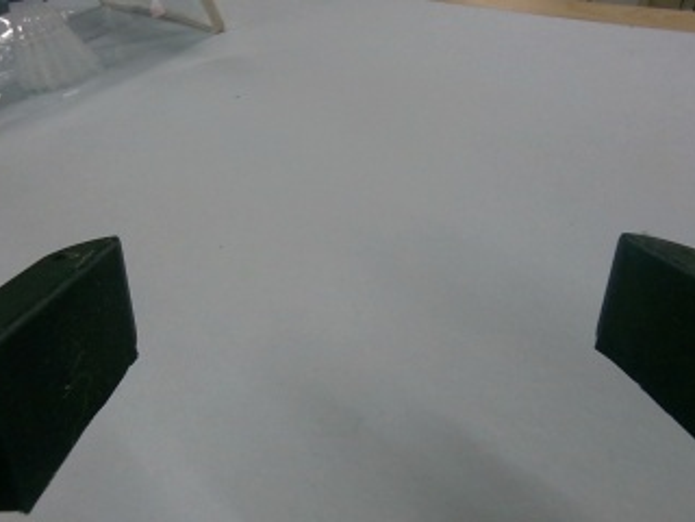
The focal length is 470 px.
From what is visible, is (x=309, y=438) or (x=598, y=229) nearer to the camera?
(x=309, y=438)

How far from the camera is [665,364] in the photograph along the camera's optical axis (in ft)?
0.259

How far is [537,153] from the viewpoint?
231 millimetres

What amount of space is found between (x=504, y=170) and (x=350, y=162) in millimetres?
75

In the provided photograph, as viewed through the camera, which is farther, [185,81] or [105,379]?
[185,81]

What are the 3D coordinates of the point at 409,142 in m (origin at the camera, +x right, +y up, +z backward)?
(0.032, 0.062, -0.250)

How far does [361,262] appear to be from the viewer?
0.625 ft

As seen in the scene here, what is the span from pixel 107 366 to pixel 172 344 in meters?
0.098

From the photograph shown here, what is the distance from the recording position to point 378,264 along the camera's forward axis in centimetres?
18.8

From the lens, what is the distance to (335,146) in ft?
0.834

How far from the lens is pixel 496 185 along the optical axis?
217 millimetres

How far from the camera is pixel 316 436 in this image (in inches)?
5.56

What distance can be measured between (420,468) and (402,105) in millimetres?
209

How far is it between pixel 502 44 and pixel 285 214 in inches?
8.40

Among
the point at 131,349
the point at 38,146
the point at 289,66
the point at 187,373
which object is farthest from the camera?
the point at 289,66

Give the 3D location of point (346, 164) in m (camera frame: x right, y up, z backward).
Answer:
(-0.001, 0.049, -0.242)

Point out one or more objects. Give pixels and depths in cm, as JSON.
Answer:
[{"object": "shuttlecock", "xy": [51, 55], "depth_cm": 40.3}]

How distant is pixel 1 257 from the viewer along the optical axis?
0.710ft
